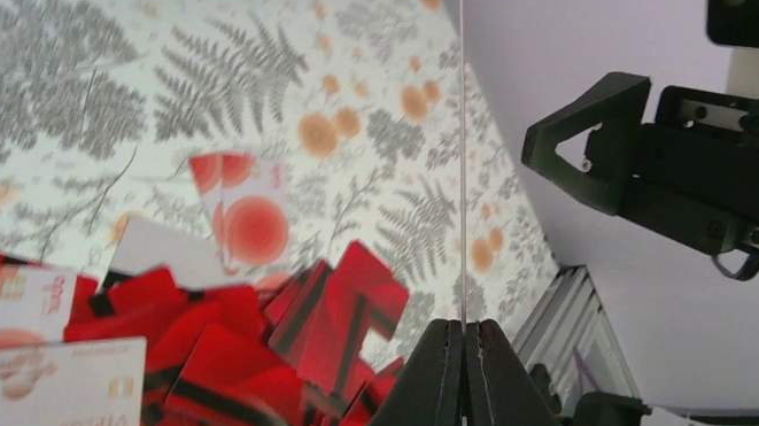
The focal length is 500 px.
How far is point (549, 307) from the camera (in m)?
0.692
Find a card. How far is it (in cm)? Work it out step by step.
Position in the image: (18, 295)
Edge pixels: (21, 266), (21, 345)
Span in the image = 345 - 266 = 79 px
Real span ≈ 4.1 cm
Distance from the camera = focal length * real span / span in the image = 500 * 4.1 / 79 = 25.9 cm
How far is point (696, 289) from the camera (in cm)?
71.3
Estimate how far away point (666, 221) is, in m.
0.217
